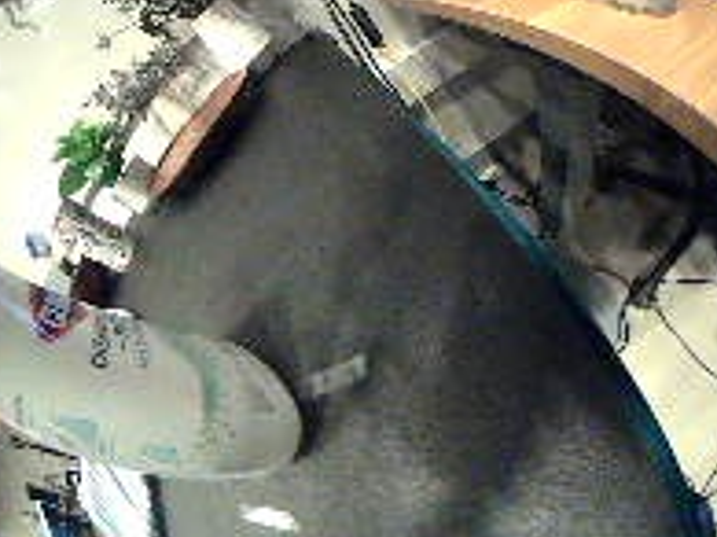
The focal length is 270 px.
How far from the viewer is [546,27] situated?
0.447 ft

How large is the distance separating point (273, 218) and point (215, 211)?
120mm

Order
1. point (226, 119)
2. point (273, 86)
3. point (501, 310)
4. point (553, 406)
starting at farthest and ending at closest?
point (273, 86) > point (226, 119) > point (501, 310) > point (553, 406)

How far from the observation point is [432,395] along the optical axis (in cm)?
10.2

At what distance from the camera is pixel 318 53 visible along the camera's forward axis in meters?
0.325

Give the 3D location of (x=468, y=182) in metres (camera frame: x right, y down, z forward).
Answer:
(0.054, -0.042, 0.125)

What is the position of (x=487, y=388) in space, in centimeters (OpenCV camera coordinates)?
(4.6, 4.5, 9.2)

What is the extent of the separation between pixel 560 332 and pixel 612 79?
0.600ft

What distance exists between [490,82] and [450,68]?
186 mm

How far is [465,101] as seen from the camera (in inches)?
28.05

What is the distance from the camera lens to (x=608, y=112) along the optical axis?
57.9 centimetres

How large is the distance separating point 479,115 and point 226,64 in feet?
2.501

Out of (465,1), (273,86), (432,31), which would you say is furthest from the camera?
(432,31)

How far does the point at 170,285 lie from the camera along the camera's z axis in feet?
0.930

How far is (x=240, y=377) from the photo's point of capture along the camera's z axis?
0.119m

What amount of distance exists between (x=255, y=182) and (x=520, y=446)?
27.2 centimetres

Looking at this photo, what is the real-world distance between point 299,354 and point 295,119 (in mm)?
231

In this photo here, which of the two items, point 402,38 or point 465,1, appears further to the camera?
point 402,38

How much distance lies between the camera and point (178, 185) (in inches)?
13.79

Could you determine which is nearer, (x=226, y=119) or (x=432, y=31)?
(x=226, y=119)

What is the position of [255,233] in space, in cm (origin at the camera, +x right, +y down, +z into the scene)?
(-8.2, -2.6, 21.4)

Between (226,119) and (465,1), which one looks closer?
(465,1)

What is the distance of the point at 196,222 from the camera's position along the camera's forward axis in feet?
0.989
